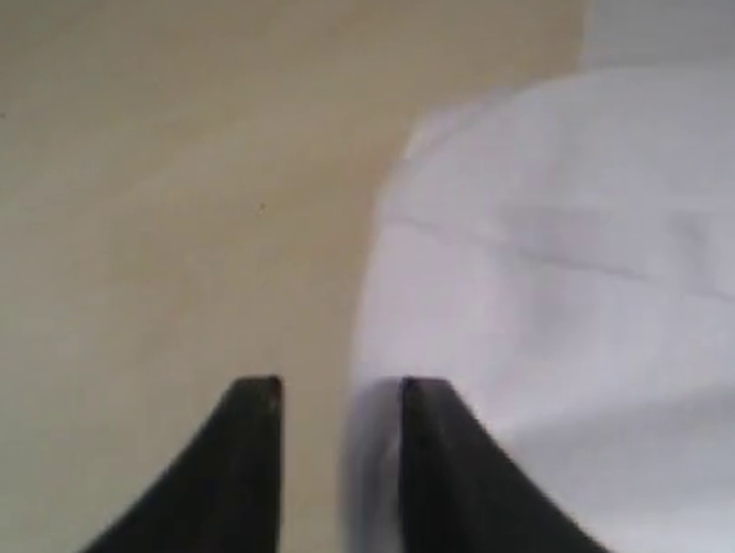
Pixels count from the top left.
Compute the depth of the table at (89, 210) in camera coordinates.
about 298mm

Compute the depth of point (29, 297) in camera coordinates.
about 310mm

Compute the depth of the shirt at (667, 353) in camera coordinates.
about 195mm

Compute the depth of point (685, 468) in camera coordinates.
about 193mm

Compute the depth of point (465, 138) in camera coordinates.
about 226mm

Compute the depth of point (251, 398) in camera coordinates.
about 108mm

